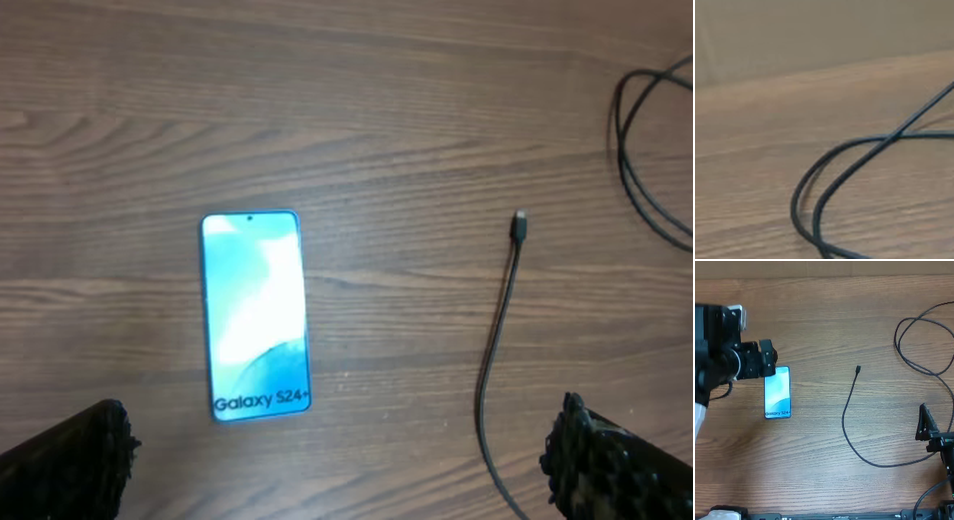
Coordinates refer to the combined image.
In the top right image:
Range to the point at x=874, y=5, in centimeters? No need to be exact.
61cm
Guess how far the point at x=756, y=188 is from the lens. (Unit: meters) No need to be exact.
0.46m
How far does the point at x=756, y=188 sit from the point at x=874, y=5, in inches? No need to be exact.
10in
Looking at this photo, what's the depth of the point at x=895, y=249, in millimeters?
372mm
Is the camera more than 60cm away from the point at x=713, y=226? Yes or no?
no
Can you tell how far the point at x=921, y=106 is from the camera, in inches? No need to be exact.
21in
